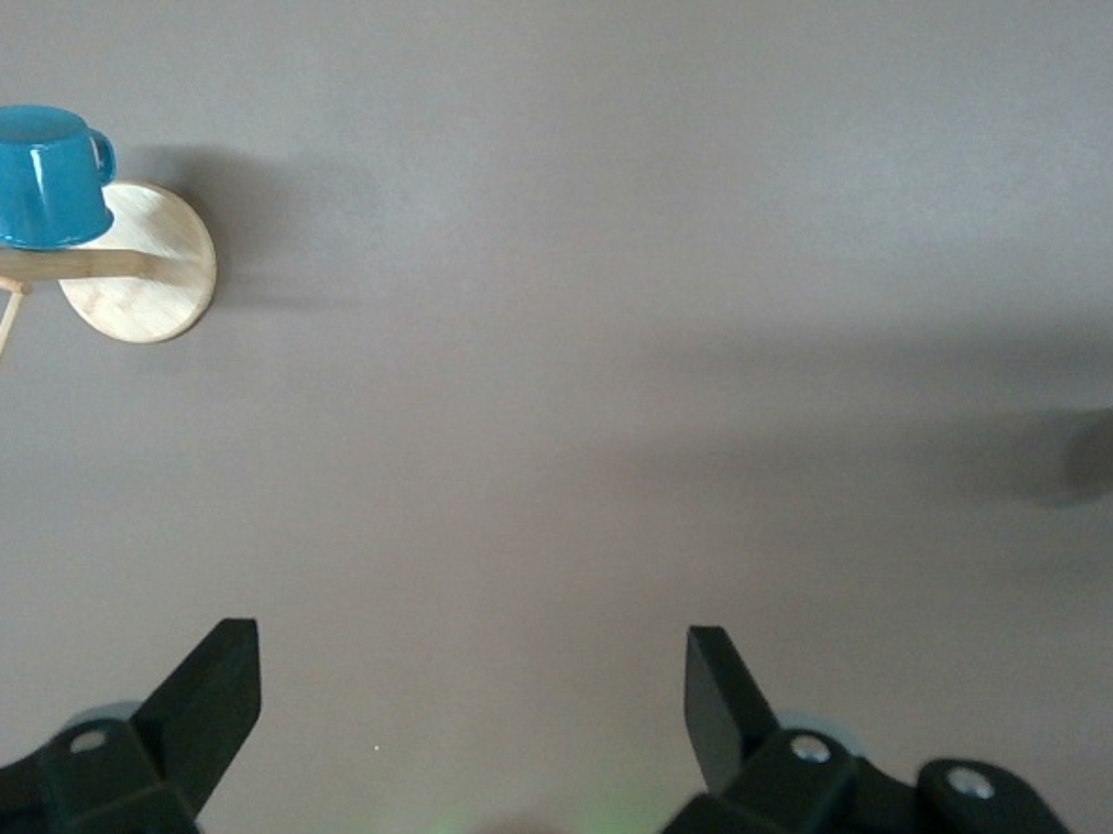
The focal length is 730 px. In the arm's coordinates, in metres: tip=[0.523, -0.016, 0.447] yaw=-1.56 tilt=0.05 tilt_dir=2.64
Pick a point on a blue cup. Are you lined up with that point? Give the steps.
Blue cup: at (45, 167)
Spot straight below the gripper: (521, 394)
Offset right in the picture: about -0.282 m
Offset up in the picture: about 0.165 m
Picture right, in the arm's axes = (cos(yaw), sin(yaw)) = (cos(-1.56), sin(-1.56)) = (0.011, -1.000)
Picture up, in the arm's axes = (-sin(yaw), cos(yaw)) = (1.000, 0.011)
Move = offset right * picture right + offset up * picture up = -0.282 * (0.011, -1.000) + 0.165 * (1.000, 0.011) = (0.162, 0.284) m
Goal = tip + move = (0.523, -0.016) + (0.162, 0.284) = (0.685, 0.268) m
Distance to move = sqrt(0.162^2 + 0.284^2) = 0.327 m
Lined up (within 0.02 m)? 0.327 >= 0.02, so no
